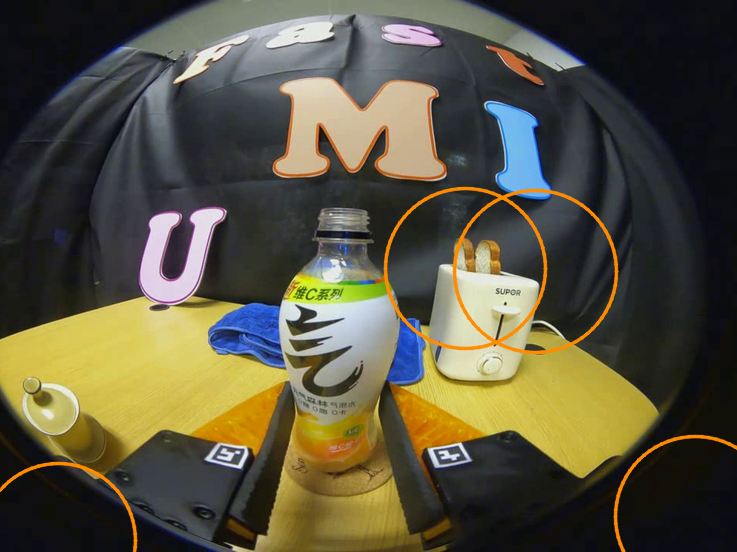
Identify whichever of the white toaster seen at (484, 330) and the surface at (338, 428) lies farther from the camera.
The white toaster seen at (484, 330).
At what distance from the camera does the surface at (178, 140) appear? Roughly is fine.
17 in.
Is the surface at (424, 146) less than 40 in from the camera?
Yes.
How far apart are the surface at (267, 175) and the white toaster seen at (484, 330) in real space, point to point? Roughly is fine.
22 in.
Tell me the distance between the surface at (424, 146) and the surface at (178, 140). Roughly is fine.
26 in.
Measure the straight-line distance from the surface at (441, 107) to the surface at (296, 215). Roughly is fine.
18 in.
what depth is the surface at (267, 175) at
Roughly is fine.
19 in.
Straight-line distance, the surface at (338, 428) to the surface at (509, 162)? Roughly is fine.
24 in.
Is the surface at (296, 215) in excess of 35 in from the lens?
No.
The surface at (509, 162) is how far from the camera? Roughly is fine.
17 in.
